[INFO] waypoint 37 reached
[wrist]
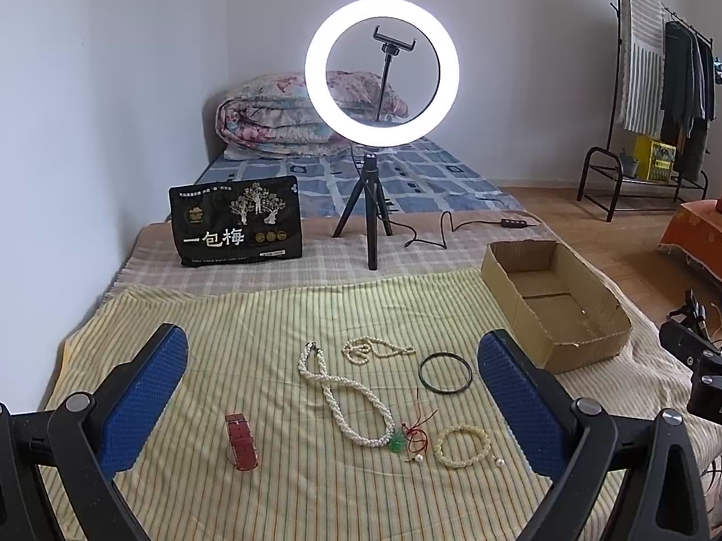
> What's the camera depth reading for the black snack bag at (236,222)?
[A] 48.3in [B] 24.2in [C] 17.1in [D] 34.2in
B
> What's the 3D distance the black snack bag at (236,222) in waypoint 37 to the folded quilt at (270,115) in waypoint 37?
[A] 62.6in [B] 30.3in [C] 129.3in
B
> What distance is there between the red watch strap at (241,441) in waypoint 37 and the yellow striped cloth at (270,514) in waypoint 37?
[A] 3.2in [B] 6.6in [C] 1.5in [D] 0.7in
A
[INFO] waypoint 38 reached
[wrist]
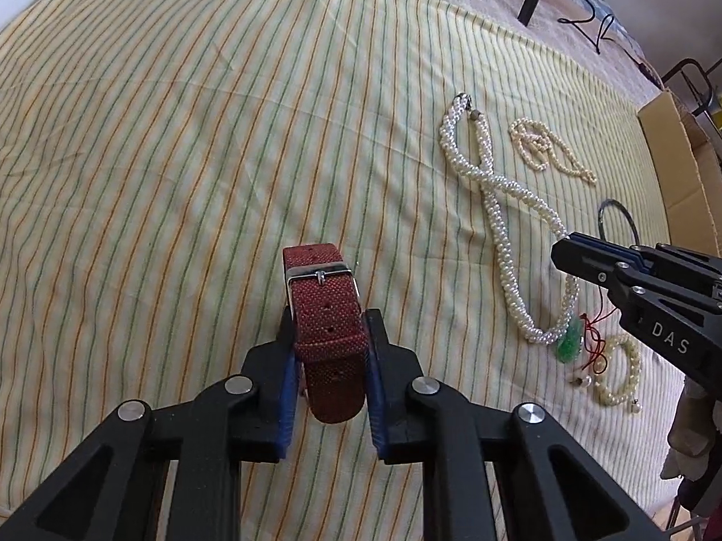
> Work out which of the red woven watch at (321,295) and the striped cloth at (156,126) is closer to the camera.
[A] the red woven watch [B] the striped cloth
A
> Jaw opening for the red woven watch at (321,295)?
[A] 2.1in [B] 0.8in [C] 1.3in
B
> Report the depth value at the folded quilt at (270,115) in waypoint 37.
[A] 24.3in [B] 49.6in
B
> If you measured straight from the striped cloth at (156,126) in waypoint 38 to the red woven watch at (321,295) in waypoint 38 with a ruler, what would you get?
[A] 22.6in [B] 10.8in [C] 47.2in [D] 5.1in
D
